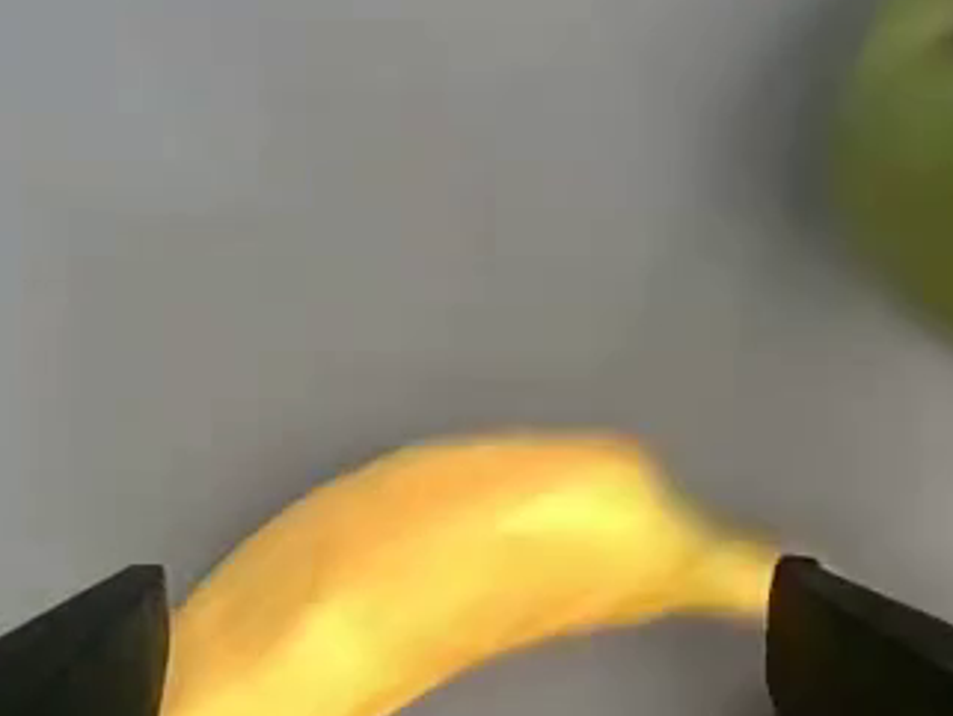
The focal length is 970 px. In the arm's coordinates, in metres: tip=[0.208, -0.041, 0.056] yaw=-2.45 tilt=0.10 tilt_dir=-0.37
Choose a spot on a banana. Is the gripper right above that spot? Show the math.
Banana: at (491, 545)
Spot straight below the gripper: (479, 507)
Error right in the picture ≈ 0.002 m
Error up in the picture ≈ -0.005 m
Picture right, in the arm's axes = (cos(yaw), sin(yaw)) = (cos(-2.45), sin(-2.45)) = (-0.770, -0.638)
Picture up, in the arm's axes = (-sin(yaw), cos(yaw)) = (0.638, -0.770)
Move = error right × picture right + error up × picture up = 0.002 × (-0.770, -0.638) + (-0.005) × (0.638, -0.770) = (-0.005, 0.003) m
Target = tip + move = (0.208, -0.041) + (-0.005, 0.003) = (0.203, -0.038) m
Length of the move = √((-0.005)² + 0.003²) = 0.006 m
Lined up (within 0.02 m)? 0.006 < 0.02, so yes
